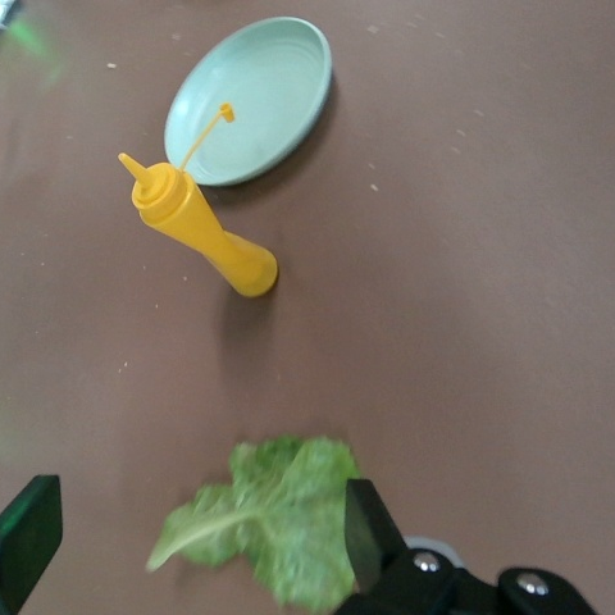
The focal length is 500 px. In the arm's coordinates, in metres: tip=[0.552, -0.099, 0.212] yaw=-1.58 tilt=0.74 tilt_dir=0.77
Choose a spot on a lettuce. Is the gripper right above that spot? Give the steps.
Lettuce: at (278, 515)
Spot straight below the gripper: (395, 496)
Offset right in the image ≈ -0.077 m
Offset up in the image ≈ -0.011 m
Image right, in the arm's axes = (cos(yaw), sin(yaw)) = (cos(-1.58), sin(-1.58)) = (-0.009, -1.000)
Image up, in the arm's axes = (-sin(yaw), cos(yaw)) = (1.000, -0.009)
Move = offset right · image right + offset up · image up = -0.077 · (-0.009, -1.000) + (-0.011) · (1.000, -0.009) = (-0.010, 0.077) m
Target = tip + move = (0.552, -0.099) + (-0.010, 0.077) = (0.542, -0.022) m
Distance to move = √((-0.010)² + 0.077²) = 0.078 m
Lined up (within 0.02 m)? 0.078 ≥ 0.02, so no
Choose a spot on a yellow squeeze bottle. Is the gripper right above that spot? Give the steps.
Yellow squeeze bottle: at (167, 197)
Spot straight below the gripper: (395, 496)
Offset right in the image ≈ -0.081 m
Offset up in the image ≈ 0.182 m
Image right, in the arm's axes = (cos(yaw), sin(yaw)) = (cos(-1.58), sin(-1.58)) = (-0.009, -1.000)
Image up, in the arm's axes = (-sin(yaw), cos(yaw)) = (1.000, -0.009)
Move = offset right · image right + offset up · image up = -0.081 · (-0.009, -1.000) + 0.182 · (1.000, -0.009) = (0.183, 0.079) m
Target = tip + move = (0.552, -0.099) + (0.183, 0.079) = (0.735, -0.020) m
Distance to move = √(0.183² + 0.079²) = 0.199 m
Lined up (within 0.02 m)? 0.199 ≥ 0.02, so no
